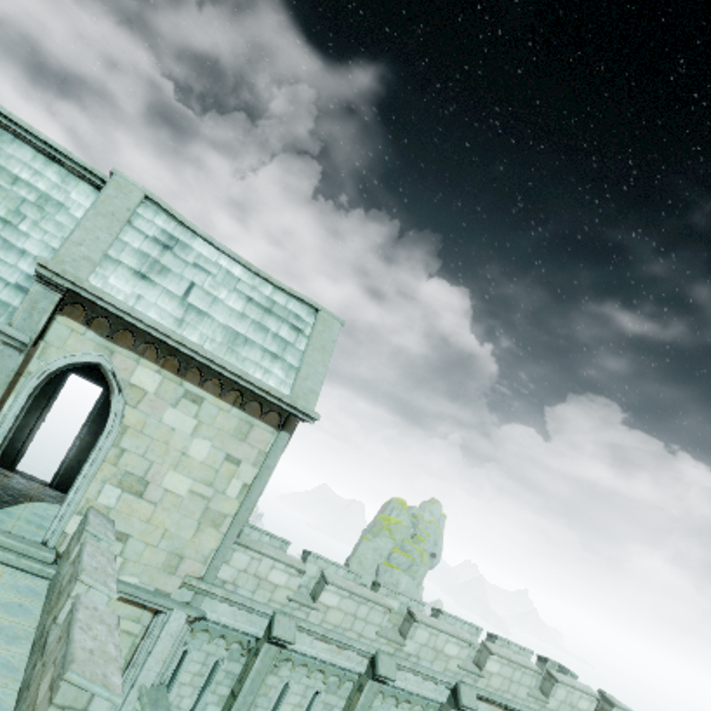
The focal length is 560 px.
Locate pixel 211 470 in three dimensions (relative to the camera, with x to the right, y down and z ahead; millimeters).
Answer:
(-3579, 2897, 13433)

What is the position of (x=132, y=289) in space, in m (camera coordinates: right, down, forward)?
(-4.94, -1.36, 12.61)

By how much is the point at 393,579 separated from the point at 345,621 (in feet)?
139

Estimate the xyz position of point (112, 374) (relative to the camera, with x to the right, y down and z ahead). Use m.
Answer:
(-5.54, 0.52, 12.66)

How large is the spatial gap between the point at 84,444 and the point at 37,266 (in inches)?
338

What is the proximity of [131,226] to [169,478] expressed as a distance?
5926mm

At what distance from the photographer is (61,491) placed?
17.9 metres

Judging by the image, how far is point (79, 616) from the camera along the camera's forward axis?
6.36 meters

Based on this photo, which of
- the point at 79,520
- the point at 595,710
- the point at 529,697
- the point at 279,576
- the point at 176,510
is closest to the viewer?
the point at 79,520

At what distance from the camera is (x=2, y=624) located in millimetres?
8559

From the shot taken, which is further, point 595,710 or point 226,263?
point 595,710

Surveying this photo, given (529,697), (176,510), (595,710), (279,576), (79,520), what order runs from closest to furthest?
(79,520) → (176,510) → (279,576) → (529,697) → (595,710)

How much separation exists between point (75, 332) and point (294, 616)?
29.1 feet

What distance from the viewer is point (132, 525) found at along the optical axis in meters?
12.6

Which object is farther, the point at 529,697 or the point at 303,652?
the point at 529,697

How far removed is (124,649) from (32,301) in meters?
8.17

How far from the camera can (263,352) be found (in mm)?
13911

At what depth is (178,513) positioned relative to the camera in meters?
13.1

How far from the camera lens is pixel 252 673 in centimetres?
1320

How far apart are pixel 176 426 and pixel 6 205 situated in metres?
6.11

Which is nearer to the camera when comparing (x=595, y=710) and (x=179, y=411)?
(x=179, y=411)

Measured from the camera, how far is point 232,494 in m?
13.6

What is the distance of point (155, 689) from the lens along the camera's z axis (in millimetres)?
12432
